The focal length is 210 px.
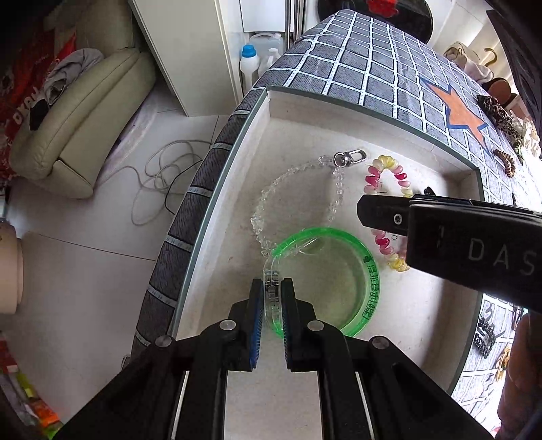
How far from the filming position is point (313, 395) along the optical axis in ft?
0.381

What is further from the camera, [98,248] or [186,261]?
[98,248]

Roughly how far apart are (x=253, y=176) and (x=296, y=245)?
0.205ft

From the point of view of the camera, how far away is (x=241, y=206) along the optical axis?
0.150 metres

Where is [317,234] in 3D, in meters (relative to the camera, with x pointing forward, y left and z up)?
(0.130, -0.028, -0.002)

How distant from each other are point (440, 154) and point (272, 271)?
0.584 feet

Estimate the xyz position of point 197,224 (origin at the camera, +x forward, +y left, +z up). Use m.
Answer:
(0.148, 0.056, 0.005)

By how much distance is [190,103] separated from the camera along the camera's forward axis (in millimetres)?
757

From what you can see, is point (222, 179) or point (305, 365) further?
point (222, 179)

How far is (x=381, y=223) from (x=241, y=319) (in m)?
0.085

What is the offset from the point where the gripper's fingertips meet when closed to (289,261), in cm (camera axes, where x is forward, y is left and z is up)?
(0.7, -1.1, 1.5)

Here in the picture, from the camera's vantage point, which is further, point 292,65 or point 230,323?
point 292,65

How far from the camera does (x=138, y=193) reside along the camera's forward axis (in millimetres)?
763

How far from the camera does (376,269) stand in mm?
126

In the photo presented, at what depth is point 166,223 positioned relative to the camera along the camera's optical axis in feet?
2.405

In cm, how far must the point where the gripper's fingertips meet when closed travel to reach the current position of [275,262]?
1.5

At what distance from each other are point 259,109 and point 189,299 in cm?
14.1

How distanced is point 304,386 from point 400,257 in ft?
0.380

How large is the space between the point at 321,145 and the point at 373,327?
146 millimetres

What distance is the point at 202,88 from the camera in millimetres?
675

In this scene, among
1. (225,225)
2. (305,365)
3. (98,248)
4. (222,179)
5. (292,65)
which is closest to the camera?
(305,365)

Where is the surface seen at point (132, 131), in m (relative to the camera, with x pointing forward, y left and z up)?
(0.810, 0.727, 0.517)

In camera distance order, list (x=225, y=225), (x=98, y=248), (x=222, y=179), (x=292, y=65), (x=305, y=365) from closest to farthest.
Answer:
(x=305, y=365), (x=222, y=179), (x=225, y=225), (x=292, y=65), (x=98, y=248)

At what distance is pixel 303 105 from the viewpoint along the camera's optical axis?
147 mm

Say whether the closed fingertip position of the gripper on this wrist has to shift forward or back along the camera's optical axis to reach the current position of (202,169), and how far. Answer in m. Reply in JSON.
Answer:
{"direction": "forward", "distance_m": 0.028}

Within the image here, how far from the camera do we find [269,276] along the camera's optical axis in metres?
0.127

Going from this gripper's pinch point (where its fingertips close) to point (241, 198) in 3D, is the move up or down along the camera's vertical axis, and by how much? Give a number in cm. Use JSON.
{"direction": "up", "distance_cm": 5.9}
